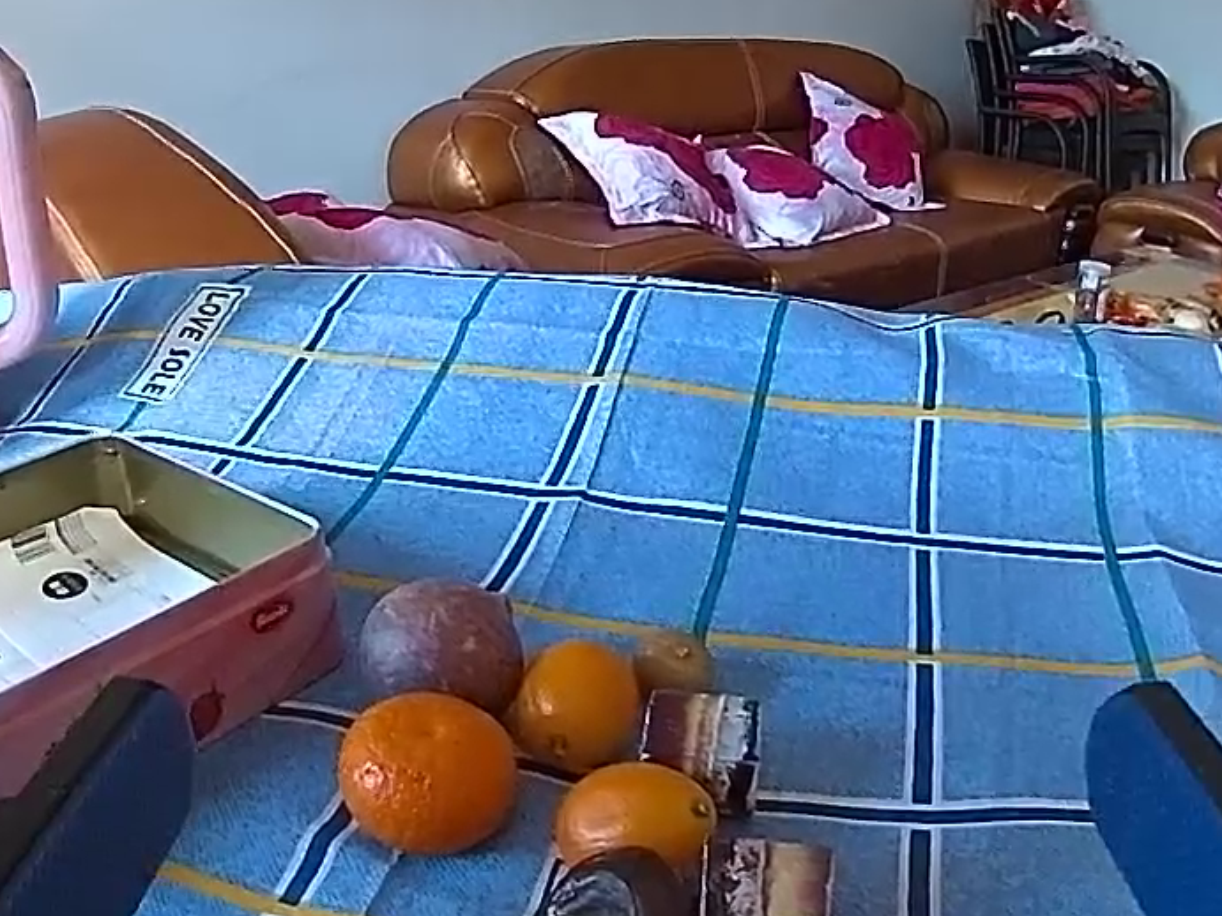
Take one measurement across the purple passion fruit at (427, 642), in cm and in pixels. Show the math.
True span ≈ 4.8 cm
Opposite edges: (359, 629), (524, 661)
Span in the image = √((524 − 359)² + (661 − 629)²) = 168 px
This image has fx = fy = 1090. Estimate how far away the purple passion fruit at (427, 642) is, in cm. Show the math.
Depth = focal length × true span / span in the image = 1090 × 4.8 / 168 = 31.1 cm
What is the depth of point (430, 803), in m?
0.252
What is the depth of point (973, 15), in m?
4.276
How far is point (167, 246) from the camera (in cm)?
121.6
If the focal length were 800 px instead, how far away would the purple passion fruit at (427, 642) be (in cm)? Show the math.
Depth = focal length × true span / span in the image = 800 × 4.8 / 168 = 22.9 cm
